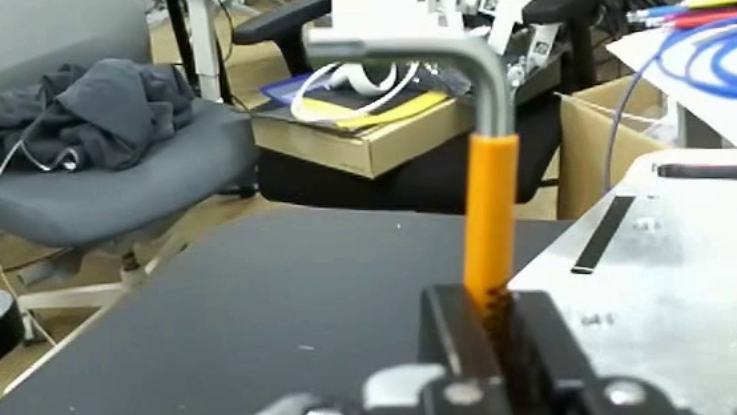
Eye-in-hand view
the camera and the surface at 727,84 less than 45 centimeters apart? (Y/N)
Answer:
N
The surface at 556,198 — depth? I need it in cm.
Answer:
~163.3 centimeters
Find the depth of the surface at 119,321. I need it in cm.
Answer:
~60.0 centimeters
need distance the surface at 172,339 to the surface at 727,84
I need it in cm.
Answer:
~53.7 centimeters
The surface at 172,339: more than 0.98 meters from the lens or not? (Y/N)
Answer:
N
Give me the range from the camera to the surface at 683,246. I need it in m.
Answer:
~0.525 meters
